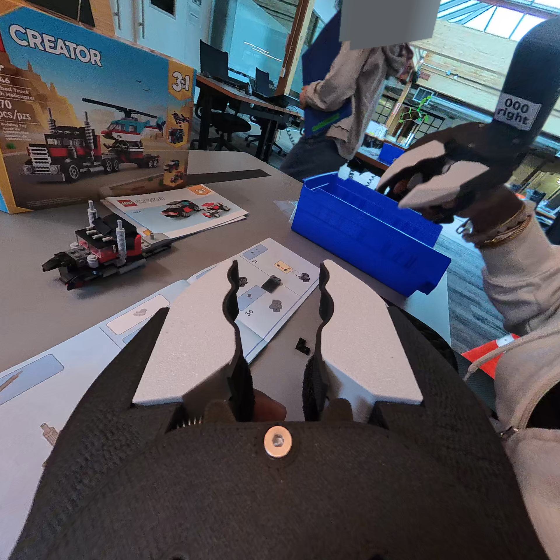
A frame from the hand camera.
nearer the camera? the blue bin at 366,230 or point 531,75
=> point 531,75
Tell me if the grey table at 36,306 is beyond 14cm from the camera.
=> yes
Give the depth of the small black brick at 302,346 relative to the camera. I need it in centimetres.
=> about 26.8cm
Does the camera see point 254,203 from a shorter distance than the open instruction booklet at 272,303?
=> no
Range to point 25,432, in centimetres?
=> about 14.7cm
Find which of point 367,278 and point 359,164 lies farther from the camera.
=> point 359,164
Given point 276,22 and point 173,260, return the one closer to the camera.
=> point 173,260
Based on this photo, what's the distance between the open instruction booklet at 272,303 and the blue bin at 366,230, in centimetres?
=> about 22.4cm
